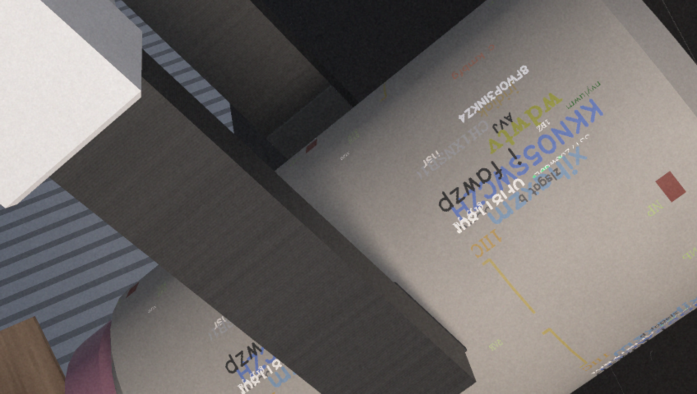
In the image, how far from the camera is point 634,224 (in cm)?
19.2

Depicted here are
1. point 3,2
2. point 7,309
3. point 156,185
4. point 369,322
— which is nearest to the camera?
point 3,2

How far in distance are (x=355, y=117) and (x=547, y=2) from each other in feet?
0.155

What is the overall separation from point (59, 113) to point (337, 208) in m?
0.081

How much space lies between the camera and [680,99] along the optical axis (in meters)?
0.186

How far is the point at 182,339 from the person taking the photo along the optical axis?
0.218 metres

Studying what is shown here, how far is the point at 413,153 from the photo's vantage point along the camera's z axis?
0.669 feet

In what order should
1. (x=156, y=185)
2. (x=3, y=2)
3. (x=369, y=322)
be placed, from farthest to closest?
(x=369, y=322), (x=156, y=185), (x=3, y=2)

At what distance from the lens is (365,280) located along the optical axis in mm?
174

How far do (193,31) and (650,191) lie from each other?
4.42 inches

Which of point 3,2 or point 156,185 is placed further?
point 156,185

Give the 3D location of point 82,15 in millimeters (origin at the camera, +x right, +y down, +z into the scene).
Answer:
(-35, -24, 138)

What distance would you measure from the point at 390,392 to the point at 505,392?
0.032 meters

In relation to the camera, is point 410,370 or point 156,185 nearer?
point 156,185

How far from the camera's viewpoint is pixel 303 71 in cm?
25.3

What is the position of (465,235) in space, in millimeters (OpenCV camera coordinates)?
(22, 7, 197)

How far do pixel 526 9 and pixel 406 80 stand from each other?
1.15 inches

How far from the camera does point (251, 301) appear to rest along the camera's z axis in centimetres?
17.2

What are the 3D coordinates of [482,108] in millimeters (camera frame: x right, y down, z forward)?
(25, -17, 199)

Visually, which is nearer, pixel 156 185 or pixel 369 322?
pixel 156 185

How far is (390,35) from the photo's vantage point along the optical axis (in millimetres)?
470

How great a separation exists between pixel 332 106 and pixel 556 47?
76 mm

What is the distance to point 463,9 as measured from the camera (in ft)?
1.335
